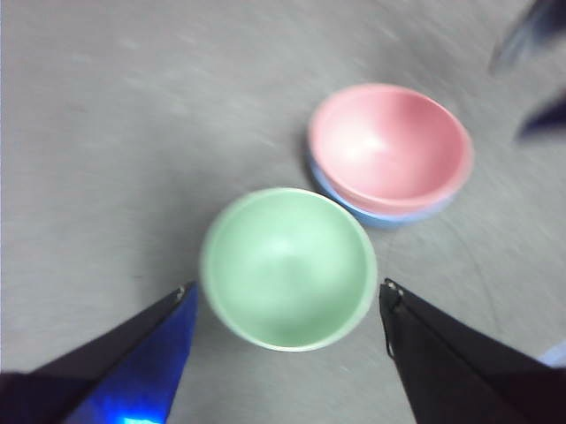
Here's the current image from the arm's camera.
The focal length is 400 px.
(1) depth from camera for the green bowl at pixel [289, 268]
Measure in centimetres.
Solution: 42.6
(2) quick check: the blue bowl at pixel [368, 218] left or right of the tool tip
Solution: right
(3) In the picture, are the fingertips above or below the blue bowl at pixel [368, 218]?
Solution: below
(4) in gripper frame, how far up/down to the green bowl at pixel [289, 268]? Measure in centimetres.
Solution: down: 13.4
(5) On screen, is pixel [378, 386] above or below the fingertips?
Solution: below
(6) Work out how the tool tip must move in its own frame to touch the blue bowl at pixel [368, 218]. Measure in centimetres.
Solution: right: 7.7, down: 7.1 and forward: 25.0
